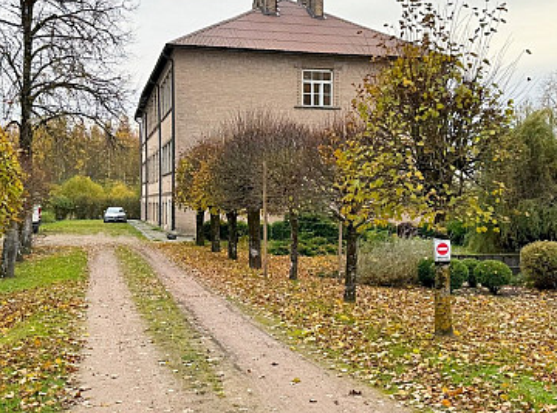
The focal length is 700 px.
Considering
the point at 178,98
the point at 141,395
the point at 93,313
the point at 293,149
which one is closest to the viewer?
the point at 141,395

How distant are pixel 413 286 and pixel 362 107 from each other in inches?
353

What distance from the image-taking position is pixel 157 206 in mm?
47935

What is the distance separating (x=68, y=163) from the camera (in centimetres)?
6269

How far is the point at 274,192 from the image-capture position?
67.6 ft

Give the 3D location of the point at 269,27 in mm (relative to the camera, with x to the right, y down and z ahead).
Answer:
(-440, -9616, 37749)

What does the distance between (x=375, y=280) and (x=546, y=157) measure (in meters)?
10.5

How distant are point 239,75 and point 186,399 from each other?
3000 cm

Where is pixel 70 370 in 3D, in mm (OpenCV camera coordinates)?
(-2562, 2022, 8786)

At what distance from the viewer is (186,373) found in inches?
336

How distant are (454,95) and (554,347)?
3.86 metres

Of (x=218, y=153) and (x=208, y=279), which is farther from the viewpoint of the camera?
(x=218, y=153)

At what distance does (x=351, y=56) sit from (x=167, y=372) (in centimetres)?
3030

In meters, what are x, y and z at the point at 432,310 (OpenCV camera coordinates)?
(3.03, 2.03, 13.76)

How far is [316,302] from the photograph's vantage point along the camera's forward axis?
48.0ft

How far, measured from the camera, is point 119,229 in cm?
4710

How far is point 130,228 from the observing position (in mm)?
48561

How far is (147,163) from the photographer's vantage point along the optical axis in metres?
54.7

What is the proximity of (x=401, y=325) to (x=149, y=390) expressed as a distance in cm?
523

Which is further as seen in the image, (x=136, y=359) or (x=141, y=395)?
(x=136, y=359)

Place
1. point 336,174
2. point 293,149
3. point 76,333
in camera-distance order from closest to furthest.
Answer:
point 76,333 → point 336,174 → point 293,149

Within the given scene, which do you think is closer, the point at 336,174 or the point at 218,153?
the point at 336,174

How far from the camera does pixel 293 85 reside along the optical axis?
36.6 metres
